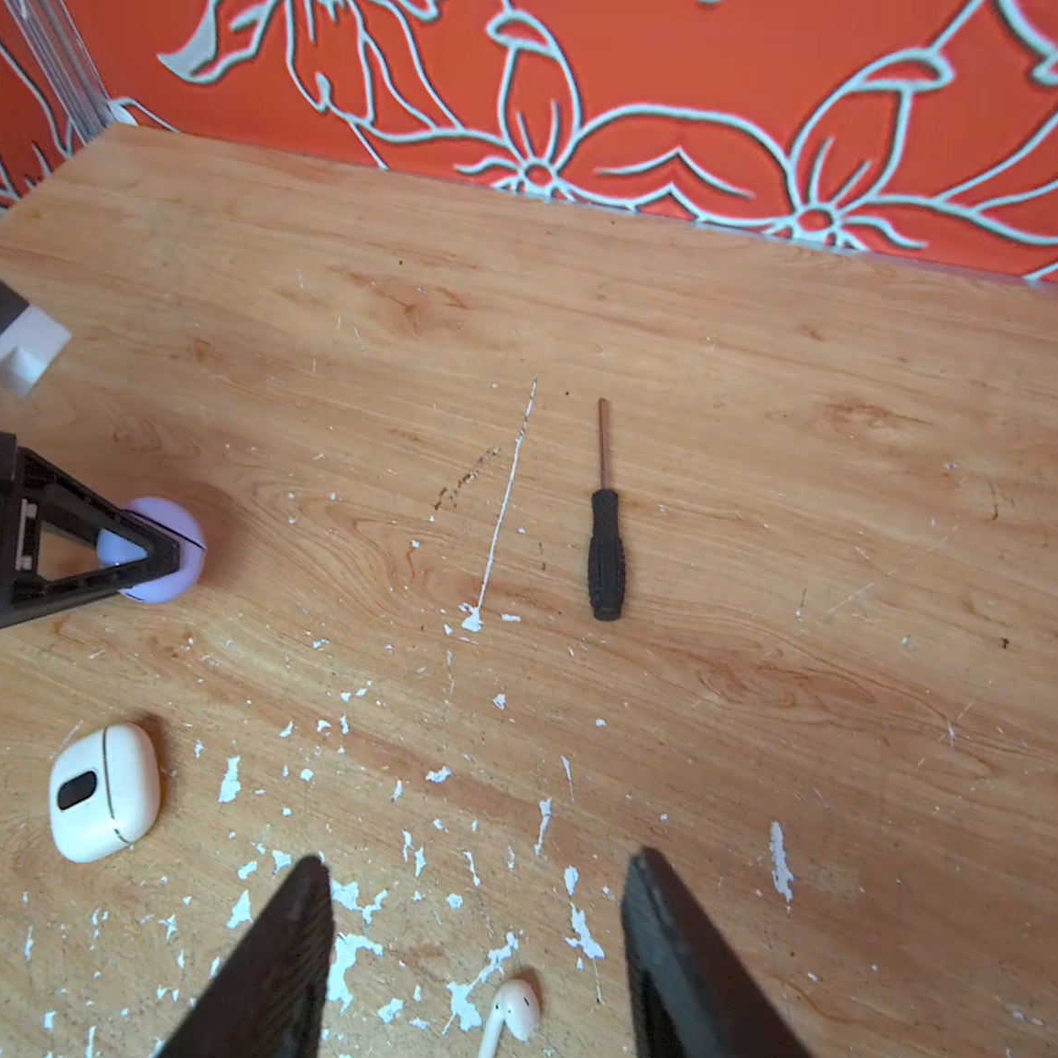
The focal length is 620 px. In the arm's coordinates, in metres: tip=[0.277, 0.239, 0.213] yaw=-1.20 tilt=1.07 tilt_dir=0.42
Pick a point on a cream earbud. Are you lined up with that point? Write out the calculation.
Cream earbud: at (515, 1004)
Where the gripper would land if lowered vertically: (523, 943)
Error right in the image ≈ -0.003 m
Error up in the image ≈ -0.019 m
Image right, in the arm's axes = (cos(yaw), sin(yaw)) = (cos(-1.20), sin(-1.20)) = (0.362, -0.932)
Image up, in the arm's axes = (-sin(yaw), cos(yaw)) = (0.932, 0.362)
Move = error right × image right + error up × image up = -0.003 × (0.362, -0.932) + (-0.019) × (0.932, 0.362) = (-0.019, -0.004) m
Target = tip + move = (0.277, 0.239) + (-0.019, -0.004) = (0.258, 0.235) m
Length of the move = √((-0.019)² + (-0.004)²) = 0.019 m
Lined up (within 0.02 m)? 0.019 < 0.02, so yes
